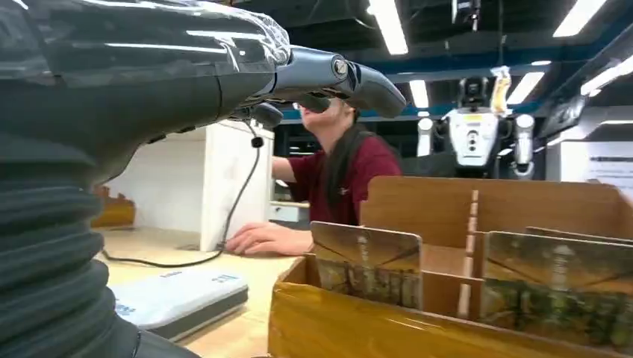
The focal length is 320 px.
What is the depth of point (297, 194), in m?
1.082
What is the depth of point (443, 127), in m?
2.021
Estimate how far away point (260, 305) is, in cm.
33.6
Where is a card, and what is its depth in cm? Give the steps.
Position in the image: (368, 257)
Endpoints: (316, 257), (420, 272)
Apparent span = sqrt((420 - 316)^2 + (272 - 257)^2) = 105 px
Real span: about 5.4 cm
Depth = focal length * real span / apparent span = 320 * 5.4 / 105 = 16.5 cm
